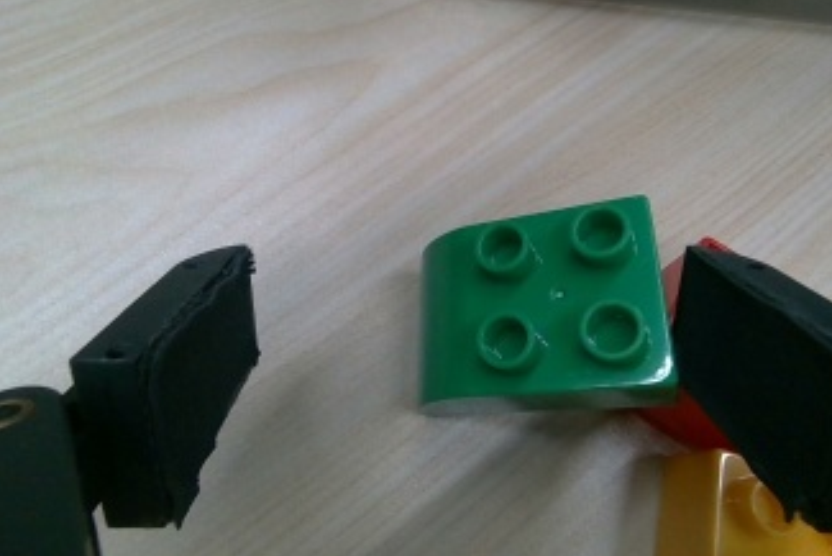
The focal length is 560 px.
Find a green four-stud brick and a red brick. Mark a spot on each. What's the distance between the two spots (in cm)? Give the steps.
Green four-stud brick: pixel (544, 316), depth ~ 10.1 cm
Red brick: pixel (684, 421), depth ~ 11.0 cm
Gap across the image ~ 3.7 cm
Depth gap = 11.0 - 10.1 = 0.9 cm
Distance = sqrt(gap across the image**2 + depth gap**2) = sqrt(3.7**2 + 0.9**2) = 3.8 cm
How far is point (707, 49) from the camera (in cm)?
16.5
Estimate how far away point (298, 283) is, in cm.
12.3
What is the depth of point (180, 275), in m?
0.082
